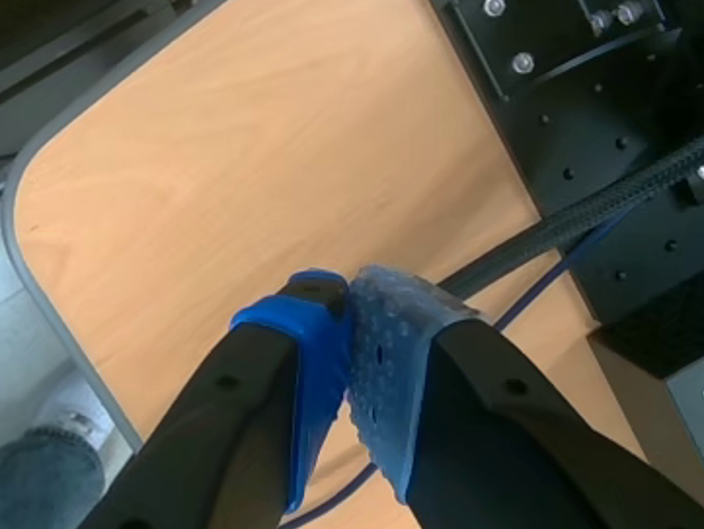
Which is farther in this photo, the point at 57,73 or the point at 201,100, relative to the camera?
the point at 57,73

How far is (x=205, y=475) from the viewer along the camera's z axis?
0.245ft

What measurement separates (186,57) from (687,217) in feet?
0.861

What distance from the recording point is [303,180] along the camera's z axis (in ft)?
1.246

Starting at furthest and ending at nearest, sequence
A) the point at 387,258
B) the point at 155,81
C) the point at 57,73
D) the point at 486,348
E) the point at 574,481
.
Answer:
the point at 57,73 → the point at 387,258 → the point at 155,81 → the point at 486,348 → the point at 574,481

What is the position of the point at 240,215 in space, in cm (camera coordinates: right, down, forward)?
(-5.5, -2.4, 37.8)

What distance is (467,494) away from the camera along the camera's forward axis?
0.316ft

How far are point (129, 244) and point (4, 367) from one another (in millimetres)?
824

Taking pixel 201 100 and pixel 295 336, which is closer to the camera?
pixel 295 336

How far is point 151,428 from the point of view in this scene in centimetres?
39.1

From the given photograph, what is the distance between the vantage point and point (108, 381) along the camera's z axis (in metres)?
0.384

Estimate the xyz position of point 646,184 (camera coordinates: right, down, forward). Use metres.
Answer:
(0.128, -0.035, 0.348)

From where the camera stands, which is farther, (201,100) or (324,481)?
(324,481)

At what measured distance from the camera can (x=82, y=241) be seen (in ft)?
1.211

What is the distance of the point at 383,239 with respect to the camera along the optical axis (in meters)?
0.391

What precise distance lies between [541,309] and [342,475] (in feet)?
0.443

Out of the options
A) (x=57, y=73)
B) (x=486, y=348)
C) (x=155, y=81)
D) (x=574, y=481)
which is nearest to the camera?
(x=574, y=481)

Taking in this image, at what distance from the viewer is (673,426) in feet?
1.180

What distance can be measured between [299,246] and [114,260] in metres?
0.093

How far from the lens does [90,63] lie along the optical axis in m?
0.613

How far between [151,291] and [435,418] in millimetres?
297

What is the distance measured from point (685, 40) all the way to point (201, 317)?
0.253 metres

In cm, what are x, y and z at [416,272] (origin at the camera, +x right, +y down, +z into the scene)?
(3.2, 0.4, 39.6)
